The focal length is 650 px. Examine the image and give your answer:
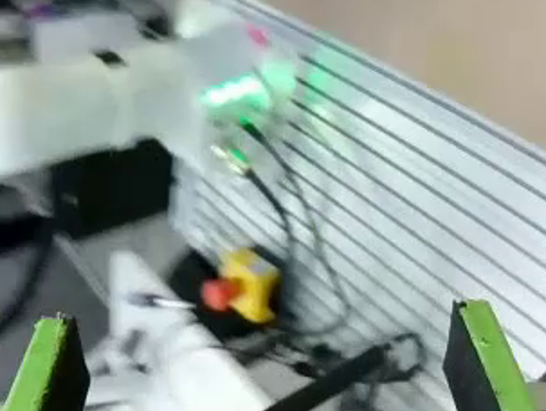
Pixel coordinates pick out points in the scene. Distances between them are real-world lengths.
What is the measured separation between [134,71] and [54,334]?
0.624 metres

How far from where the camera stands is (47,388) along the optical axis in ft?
0.372

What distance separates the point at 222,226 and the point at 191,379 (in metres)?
0.239

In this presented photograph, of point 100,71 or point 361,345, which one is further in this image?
point 361,345

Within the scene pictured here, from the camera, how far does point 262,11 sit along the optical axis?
0.766 m

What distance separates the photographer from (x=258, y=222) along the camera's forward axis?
902 millimetres

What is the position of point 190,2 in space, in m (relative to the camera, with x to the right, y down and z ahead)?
(-0.113, -0.281, 0.880)

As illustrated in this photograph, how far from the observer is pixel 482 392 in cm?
11.3

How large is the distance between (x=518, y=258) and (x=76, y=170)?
1.760 metres

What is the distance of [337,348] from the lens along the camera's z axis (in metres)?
0.846

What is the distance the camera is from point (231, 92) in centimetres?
77.2

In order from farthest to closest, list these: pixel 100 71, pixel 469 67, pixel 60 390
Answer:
pixel 100 71
pixel 469 67
pixel 60 390

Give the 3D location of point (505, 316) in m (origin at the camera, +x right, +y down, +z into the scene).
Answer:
(0.232, 0.112, 0.626)

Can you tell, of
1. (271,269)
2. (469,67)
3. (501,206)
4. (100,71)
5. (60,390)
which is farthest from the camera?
(271,269)

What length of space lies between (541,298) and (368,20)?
1.019 feet

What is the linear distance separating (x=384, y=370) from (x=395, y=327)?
59mm

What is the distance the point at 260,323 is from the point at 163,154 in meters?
1.489

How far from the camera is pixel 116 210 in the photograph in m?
2.297

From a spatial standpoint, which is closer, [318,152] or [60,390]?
[60,390]

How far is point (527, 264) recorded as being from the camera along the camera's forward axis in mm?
591

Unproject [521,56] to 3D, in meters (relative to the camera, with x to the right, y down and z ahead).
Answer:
(0.156, -0.090, 0.385)

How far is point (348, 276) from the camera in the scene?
2.601ft

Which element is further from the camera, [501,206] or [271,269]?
[271,269]
